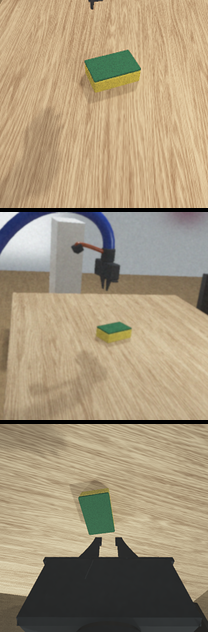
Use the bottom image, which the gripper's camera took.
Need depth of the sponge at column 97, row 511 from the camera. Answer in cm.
29.9 cm
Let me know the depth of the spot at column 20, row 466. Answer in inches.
11.1 in
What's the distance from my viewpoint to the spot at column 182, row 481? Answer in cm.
28.8 cm
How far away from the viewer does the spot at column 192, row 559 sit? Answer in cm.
44.6 cm
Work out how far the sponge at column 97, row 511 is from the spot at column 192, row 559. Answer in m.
0.412 m
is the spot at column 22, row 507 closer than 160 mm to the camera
no
